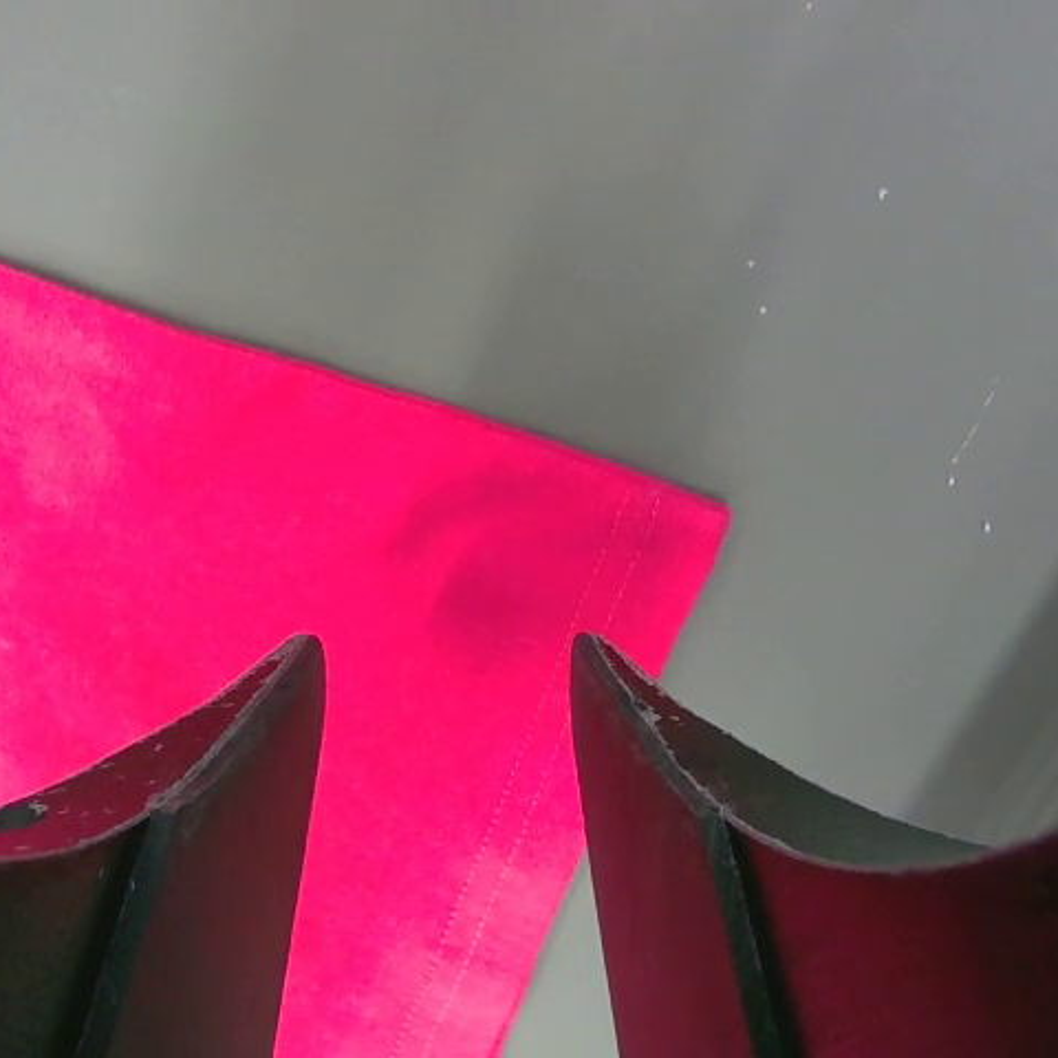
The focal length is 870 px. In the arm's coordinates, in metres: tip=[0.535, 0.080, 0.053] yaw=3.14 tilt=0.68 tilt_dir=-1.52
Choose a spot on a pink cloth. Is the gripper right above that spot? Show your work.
Pink cloth: at (54, 508)
Spot straight below the gripper: (454, 604)
Gap right in the image ≈ -0.084 m
Gap up in the image ≈ 0.020 m
Image right, in the arm's axes = (cos(yaw), sin(yaw)) = (cos(3.14), sin(3.14)) = (-1.000, 0.002)
Image up, in the arm's axes = (-sin(yaw), cos(yaw)) = (-0.002, -1.000)
Move = gap right * image right + gap up * image up = -0.084 * (-1.000, 0.002) + 0.020 * (-0.002, -1.000) = (0.084, -0.020) m
Goal = tip + move = (0.535, 0.080) + (0.084, -0.020) = (0.619, 0.060) m
Length of the move = sqrt(0.084^2 + (-0.020)^2) = 0.086 m
Lined up (within 0.02 m)? 0.086 >= 0.02, so no
